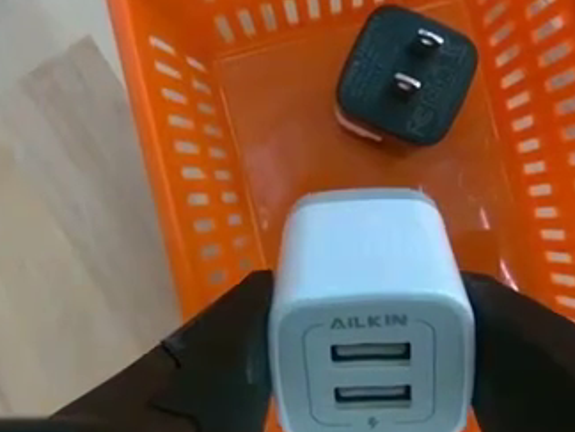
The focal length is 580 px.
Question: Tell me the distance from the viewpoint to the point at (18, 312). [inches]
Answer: 7.8

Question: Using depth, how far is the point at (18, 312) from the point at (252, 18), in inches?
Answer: 4.9

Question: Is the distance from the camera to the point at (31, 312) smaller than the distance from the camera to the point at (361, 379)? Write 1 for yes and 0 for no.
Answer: 0

